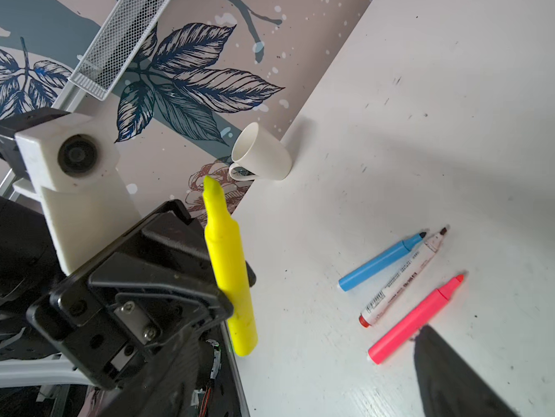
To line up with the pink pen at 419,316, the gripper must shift right.
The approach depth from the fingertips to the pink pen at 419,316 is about 12.5 cm.
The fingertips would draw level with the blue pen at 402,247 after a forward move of 18.7 cm.
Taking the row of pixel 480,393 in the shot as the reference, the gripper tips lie above it.
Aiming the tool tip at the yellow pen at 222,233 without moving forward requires 3.5 cm left and 1.7 cm up.
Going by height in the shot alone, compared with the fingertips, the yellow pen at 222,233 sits higher.
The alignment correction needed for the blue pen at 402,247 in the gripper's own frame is 10.7 cm right and 11.3 cm down.
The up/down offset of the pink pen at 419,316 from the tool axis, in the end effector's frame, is 14.1 cm down.
